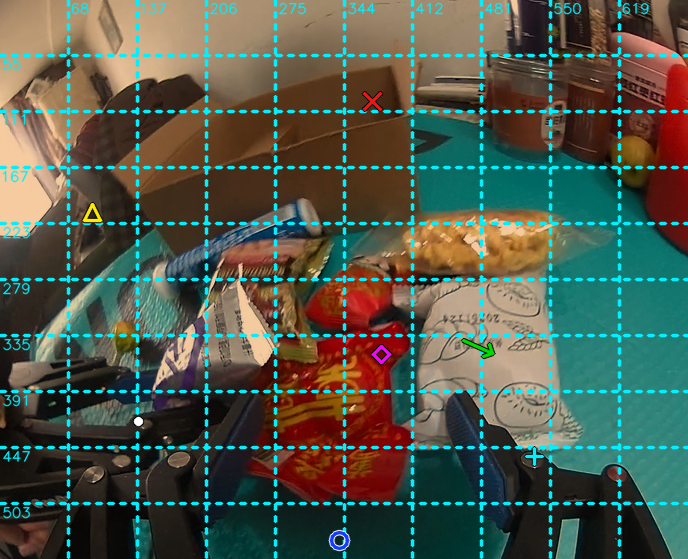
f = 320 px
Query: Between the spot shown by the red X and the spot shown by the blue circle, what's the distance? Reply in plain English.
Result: The distance of the spot shown by the red X from the spot shown by the blue circle is about 0.433 meters.
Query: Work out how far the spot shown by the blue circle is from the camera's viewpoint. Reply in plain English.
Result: The estimated depth of the spot shown by the blue circle from the camera is 0.106 meters.
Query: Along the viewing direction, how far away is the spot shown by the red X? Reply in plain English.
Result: The distance between the camera and the spot shown by the red X comes out to 0.365 meters.
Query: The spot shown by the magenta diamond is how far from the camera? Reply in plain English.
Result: The camera is separated from the spot shown by the magenta diamond by 0.142 meters.
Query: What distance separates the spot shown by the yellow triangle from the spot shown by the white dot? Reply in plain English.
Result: In the real scene, the spot shown by the yellow triangle and the spot shown by the white dot are separated by 1.811 meters, point to point.
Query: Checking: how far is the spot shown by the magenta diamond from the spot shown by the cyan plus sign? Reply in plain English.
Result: The spot shown by the magenta diamond and the spot shown by the cyan plus sign are 0.085 meters apart.
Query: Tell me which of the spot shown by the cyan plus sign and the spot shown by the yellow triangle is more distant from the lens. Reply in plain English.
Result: Comparing the spot shown by the cyan plus sign with the spot shown by the yellow triangle, the object at greater depth is the spot shown by the yellow triangle.
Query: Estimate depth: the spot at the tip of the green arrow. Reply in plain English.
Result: In this image, the depth of the spot at the tip of the green arrow is roughly 0.113 meters.
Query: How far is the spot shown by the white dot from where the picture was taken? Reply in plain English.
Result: From the look of it, the spot shown by the white dot is 0.104 meters from the camera.
